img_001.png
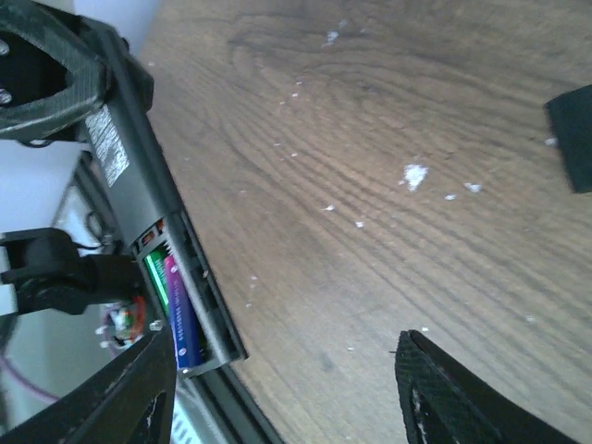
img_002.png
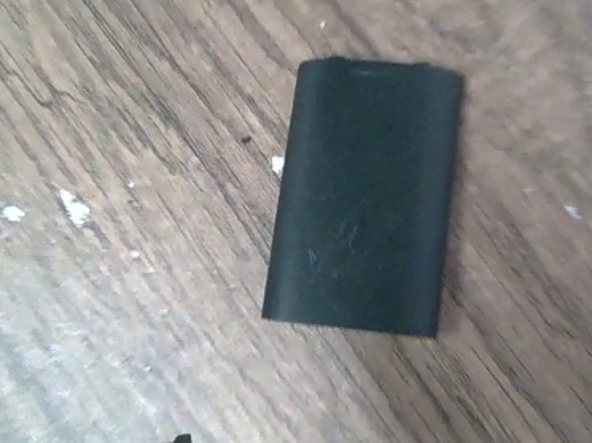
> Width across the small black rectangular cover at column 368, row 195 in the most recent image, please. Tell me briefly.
Approximately 4.0 cm.
